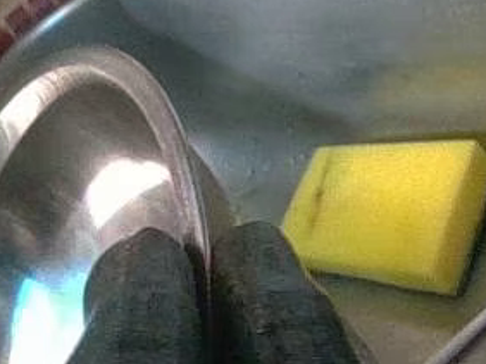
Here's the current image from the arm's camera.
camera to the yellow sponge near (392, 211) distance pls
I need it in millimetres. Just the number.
307
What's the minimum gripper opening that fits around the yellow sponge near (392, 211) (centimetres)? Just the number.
9.1
